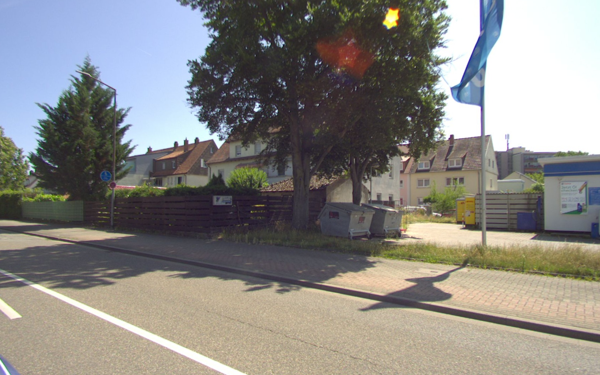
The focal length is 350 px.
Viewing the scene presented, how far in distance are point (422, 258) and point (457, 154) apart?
4767cm

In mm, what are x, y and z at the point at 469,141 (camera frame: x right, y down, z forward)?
(25325, -6605, 54118)

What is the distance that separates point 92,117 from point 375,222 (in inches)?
765

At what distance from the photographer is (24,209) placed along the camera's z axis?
31405mm

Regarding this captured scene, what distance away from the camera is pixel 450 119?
12.8 meters

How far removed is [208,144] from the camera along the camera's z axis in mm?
54477

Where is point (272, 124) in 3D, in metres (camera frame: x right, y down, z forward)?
(-1.44, -3.22, 18.45)

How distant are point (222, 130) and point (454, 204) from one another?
27403 mm

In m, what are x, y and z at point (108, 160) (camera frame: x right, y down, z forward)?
(-12.93, -1.79, 23.29)

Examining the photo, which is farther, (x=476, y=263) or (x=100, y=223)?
(x=100, y=223)

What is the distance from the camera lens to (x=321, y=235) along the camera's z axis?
14.2m

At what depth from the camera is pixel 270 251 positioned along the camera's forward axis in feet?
36.6

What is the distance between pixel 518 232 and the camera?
22104 mm

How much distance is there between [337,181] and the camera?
904 inches

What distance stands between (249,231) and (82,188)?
46.6ft

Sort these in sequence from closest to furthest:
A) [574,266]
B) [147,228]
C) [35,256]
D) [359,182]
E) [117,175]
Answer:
[574,266]
[35,256]
[147,228]
[359,182]
[117,175]

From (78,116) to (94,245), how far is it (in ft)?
43.9

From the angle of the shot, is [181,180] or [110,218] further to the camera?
[181,180]

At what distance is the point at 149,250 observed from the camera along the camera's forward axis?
1148cm

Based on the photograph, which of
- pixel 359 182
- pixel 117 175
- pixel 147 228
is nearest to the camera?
pixel 147 228

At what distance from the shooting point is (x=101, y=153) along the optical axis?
23256mm

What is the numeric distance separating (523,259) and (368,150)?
42.0ft

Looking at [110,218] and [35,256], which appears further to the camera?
[110,218]
